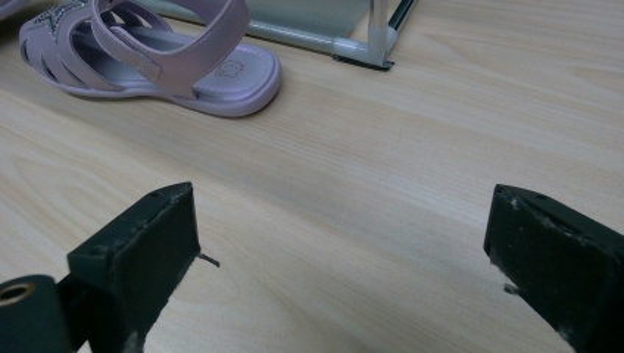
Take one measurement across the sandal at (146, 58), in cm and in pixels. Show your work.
Physical size ≈ 16.2 cm
Opposite edges: (24, 58), (277, 58)
Size in pixels = 277 - 24 = 253 px
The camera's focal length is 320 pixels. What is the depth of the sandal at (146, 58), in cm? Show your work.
Depth = focal length * physical size / size in pixels = 320 * 16.2 / 253 = 20.5 cm
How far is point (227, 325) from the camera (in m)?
0.13
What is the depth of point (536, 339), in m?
0.12
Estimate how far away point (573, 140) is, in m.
0.16
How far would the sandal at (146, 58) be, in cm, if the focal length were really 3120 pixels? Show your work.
Depth = focal length * physical size / size in pixels = 3120 * 16.2 / 253 = 199.8 cm
